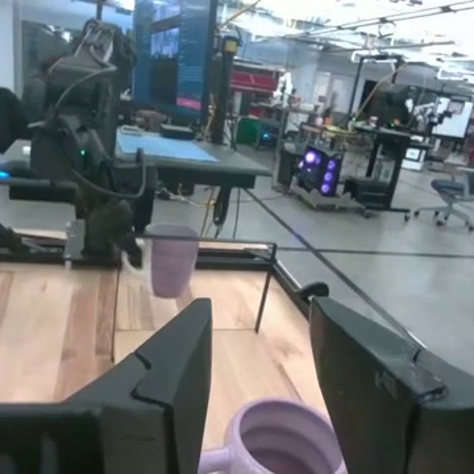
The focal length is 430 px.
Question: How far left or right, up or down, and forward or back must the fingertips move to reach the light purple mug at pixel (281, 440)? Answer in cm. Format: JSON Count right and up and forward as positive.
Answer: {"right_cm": 3.5, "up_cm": -19.9, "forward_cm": 15.2}

